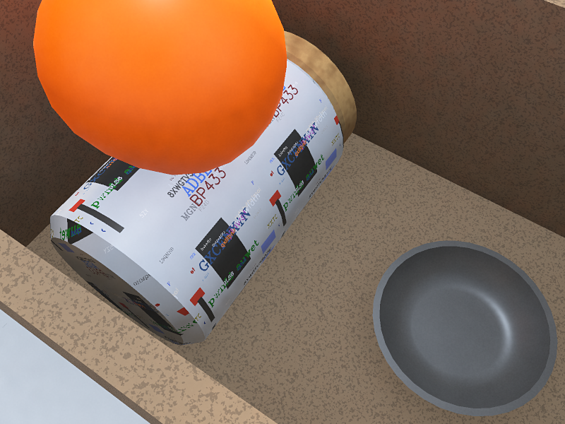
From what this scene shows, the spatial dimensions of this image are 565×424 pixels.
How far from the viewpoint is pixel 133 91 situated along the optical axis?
0.141m

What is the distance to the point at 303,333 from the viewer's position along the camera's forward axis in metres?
0.249

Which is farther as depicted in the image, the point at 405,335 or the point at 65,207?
the point at 405,335

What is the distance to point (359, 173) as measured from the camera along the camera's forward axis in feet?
0.972

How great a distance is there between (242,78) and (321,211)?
0.466 ft

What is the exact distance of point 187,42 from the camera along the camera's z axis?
13.9cm

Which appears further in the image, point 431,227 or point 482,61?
point 431,227

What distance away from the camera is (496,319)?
24.9 cm

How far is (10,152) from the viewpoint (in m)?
0.234

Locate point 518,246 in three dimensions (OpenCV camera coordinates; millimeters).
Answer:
(120, 17, 273)

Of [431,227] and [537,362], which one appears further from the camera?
[431,227]

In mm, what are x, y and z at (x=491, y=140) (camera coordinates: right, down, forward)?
(100, -34, 256)

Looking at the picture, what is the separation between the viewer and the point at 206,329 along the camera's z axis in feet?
0.685

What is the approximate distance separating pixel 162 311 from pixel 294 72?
4.44 inches

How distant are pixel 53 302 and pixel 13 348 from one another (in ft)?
0.459

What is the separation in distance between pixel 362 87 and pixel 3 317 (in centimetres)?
21.1

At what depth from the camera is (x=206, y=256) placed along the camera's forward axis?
197mm
